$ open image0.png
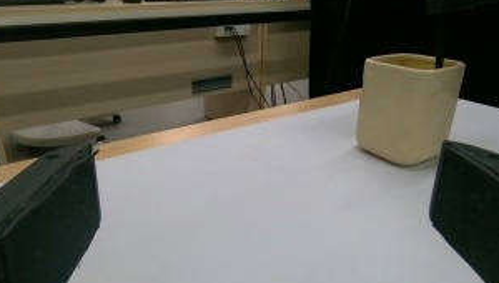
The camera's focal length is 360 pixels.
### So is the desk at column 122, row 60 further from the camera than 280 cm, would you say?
No.

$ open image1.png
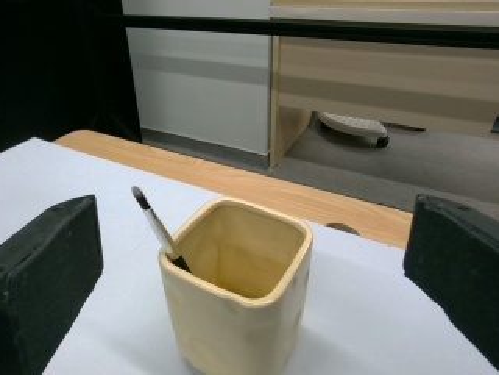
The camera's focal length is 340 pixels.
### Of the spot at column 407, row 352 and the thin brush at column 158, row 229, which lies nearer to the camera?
thin brush at column 158, row 229

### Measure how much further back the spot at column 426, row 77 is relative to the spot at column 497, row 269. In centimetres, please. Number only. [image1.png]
113.8

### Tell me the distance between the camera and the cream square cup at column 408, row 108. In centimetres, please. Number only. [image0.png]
38.0

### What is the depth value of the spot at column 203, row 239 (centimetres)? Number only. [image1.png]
25.2

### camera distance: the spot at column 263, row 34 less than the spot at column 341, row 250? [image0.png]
No.

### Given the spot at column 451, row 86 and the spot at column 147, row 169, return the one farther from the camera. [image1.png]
spot at column 451, row 86

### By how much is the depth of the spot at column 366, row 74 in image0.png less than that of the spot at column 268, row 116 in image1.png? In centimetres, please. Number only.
113.1

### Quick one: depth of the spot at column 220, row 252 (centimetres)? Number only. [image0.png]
27.5

